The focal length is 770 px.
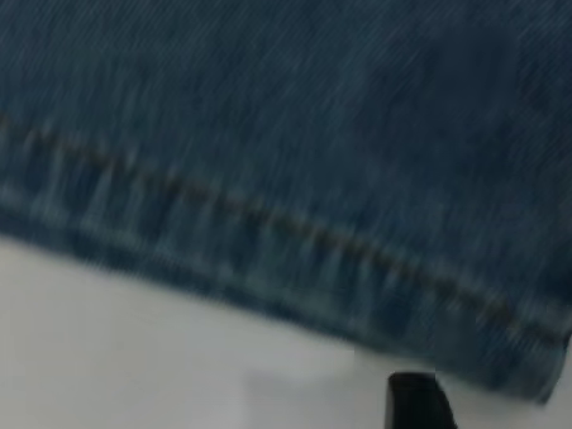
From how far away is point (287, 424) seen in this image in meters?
0.189

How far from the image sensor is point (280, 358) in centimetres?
18.7

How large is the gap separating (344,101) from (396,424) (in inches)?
3.28

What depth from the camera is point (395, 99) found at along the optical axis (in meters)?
0.168

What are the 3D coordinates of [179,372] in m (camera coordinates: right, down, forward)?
(-0.027, 0.040, 0.193)

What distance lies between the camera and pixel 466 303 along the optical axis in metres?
0.169

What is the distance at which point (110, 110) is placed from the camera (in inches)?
7.08

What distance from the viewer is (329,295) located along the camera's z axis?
0.178 meters

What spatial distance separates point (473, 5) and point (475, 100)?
0.019m

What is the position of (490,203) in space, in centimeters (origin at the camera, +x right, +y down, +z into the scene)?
(4.4, -0.2, 16.8)

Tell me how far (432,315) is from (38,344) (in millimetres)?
101

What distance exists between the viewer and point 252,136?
17.5 centimetres

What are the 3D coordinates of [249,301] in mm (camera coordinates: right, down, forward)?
(-9, 21, 184)

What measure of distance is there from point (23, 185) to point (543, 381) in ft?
0.421

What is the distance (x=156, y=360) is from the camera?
0.193 metres

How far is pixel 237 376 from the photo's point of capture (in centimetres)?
19.0

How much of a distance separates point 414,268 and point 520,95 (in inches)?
1.68

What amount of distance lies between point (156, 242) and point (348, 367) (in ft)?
0.180
